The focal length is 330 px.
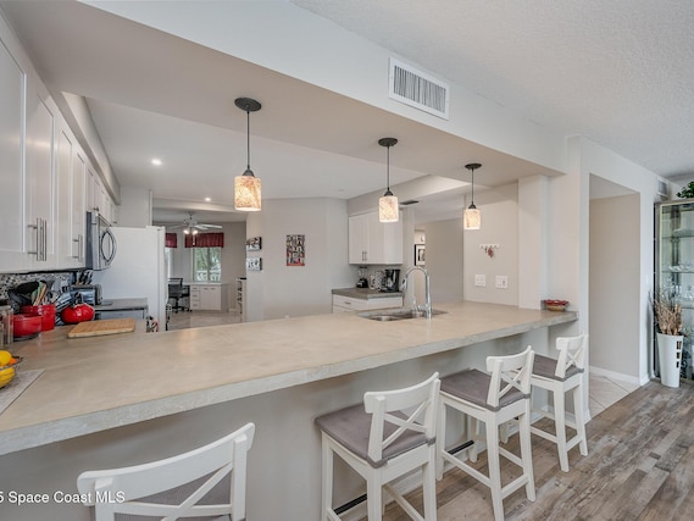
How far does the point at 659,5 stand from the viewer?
142 centimetres

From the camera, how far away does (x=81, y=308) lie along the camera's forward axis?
2221mm

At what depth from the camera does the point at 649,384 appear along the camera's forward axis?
3793mm

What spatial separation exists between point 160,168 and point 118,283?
145cm

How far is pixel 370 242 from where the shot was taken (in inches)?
205

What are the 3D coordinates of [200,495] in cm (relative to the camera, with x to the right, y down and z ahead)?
(-41, 66, 93)

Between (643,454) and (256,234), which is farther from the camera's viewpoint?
(256,234)

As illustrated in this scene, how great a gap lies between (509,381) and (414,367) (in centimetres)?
56

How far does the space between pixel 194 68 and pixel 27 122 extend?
0.68 metres

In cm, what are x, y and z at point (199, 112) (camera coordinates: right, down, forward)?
(-79, -79, 177)

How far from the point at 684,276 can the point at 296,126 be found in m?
4.83

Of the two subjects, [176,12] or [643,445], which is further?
[643,445]

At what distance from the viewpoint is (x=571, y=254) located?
9.35 feet

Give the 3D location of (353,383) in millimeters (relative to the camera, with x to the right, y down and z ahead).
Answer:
(34, 684, 1836)

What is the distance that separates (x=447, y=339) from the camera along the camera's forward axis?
1.77m

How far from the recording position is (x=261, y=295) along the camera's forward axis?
595cm

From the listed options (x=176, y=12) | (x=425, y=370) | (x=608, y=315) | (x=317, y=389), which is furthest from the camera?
(x=608, y=315)

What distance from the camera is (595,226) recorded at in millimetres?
4181

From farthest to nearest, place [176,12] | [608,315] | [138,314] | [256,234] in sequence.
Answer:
[256,234]
[608,315]
[138,314]
[176,12]

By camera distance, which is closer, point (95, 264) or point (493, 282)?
point (95, 264)

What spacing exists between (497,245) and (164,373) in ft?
10.2

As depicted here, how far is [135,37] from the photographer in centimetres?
119

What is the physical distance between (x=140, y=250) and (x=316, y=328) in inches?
99.6
